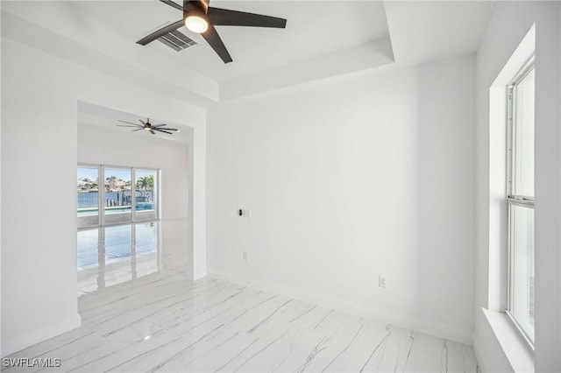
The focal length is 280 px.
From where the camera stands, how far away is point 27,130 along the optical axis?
242 cm

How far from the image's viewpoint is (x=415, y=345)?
2.47 meters

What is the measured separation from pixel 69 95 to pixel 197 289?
8.78 ft

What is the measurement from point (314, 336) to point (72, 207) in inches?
104

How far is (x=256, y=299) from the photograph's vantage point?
3.45 meters

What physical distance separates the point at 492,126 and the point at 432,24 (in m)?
0.88

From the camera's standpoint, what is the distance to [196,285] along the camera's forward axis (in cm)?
393

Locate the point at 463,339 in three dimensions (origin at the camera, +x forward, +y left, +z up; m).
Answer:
(2.49, -1.64, -1.37)

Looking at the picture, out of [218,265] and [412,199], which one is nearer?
[412,199]

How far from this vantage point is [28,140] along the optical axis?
2.43m

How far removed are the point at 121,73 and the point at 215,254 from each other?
2.68 m

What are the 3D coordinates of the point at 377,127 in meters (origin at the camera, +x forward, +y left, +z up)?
(2.94, -1.02, 0.62)

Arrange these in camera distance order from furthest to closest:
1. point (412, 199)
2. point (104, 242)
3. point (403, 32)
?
point (104, 242), point (412, 199), point (403, 32)

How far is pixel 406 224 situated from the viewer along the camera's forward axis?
2.79 metres

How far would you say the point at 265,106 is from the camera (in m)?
3.72

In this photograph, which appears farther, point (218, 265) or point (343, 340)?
point (218, 265)

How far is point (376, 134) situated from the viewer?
116 inches

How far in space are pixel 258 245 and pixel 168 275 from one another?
1.62 meters

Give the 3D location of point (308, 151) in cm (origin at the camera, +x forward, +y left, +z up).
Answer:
(338, -33, 43)

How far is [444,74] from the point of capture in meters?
2.61

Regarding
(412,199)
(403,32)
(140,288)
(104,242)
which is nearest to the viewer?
(403,32)

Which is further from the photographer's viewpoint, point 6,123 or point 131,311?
point 131,311

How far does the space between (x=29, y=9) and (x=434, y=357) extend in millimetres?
4184
